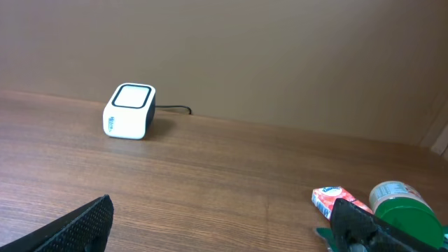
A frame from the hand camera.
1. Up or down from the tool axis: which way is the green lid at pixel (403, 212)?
Shift down.
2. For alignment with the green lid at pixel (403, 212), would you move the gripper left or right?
Right, judging by the image.
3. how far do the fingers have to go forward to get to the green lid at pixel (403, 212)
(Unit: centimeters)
14.8cm more.
